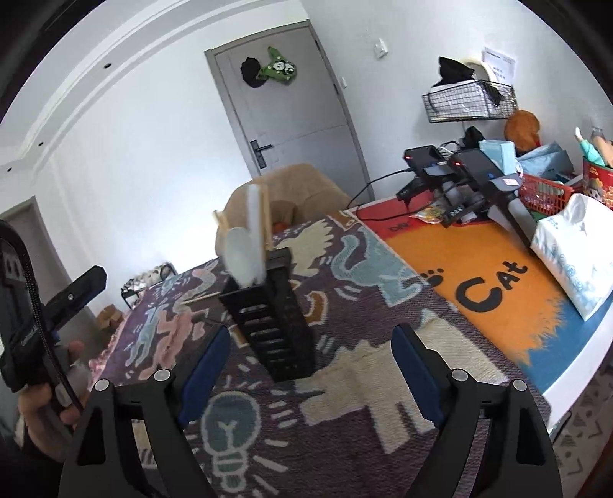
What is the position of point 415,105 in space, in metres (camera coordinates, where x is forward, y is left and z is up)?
(0.751, -0.440, 0.663)

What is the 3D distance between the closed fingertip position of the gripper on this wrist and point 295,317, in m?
0.099

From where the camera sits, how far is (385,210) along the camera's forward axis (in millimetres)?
560

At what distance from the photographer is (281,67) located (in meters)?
1.232

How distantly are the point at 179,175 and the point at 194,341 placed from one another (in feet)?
5.536

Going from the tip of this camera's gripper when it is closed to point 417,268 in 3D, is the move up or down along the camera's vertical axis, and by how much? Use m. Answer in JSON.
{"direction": "up", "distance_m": 0.029}

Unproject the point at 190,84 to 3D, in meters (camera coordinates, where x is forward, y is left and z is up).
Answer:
(1.241, 0.912, 1.372)

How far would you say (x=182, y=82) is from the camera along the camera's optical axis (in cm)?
121.4

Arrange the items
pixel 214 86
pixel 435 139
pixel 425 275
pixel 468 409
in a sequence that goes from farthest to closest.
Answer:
pixel 214 86 > pixel 435 139 > pixel 425 275 > pixel 468 409

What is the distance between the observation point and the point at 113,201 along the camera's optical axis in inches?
59.30

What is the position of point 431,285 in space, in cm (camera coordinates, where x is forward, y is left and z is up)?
(28.8, -16.4, -2.9)

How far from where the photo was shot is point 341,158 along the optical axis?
170.1 centimetres

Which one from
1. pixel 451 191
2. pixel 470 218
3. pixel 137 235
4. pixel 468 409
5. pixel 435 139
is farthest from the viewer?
pixel 137 235

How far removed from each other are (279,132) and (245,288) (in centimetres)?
169.9

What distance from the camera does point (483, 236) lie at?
0.328 metres

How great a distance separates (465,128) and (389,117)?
0.570 metres

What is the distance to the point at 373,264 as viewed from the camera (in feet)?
1.190

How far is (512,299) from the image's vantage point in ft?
0.675

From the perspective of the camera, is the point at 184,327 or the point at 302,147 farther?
the point at 302,147

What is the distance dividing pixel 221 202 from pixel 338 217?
1.404 metres

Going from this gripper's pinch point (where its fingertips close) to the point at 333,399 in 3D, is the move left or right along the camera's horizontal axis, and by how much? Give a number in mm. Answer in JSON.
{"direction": "right", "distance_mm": 21}

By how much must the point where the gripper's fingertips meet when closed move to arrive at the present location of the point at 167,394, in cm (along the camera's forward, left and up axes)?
(-6.9, 4.9, -0.8)

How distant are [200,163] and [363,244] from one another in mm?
1635

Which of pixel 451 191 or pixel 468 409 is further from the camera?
pixel 451 191

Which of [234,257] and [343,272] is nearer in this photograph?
[234,257]

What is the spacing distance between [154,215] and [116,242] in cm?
56.3

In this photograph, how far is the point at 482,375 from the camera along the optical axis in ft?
0.480
